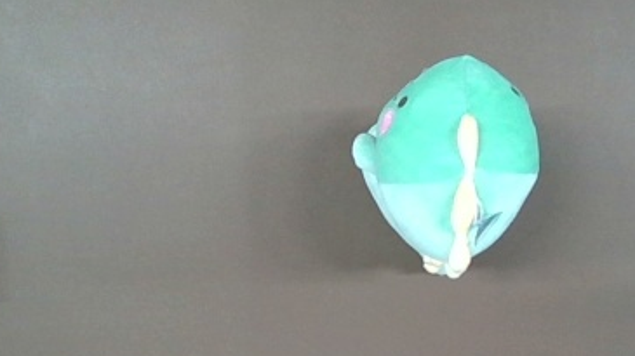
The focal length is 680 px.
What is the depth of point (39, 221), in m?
0.587
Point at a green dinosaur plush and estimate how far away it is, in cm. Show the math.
Position in the image: (451, 162)
Edges: (390, 223), (521, 92)
Size in the image = √((521 − 390)² + (223 − 92)²) = 185 px
Physical size ≈ 11.7 cm
Depth = focal length × physical size ÷ size in the image = 680 × 11.7 ÷ 185 = 43.0 cm
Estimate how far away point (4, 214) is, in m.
0.586
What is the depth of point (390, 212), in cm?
45.3
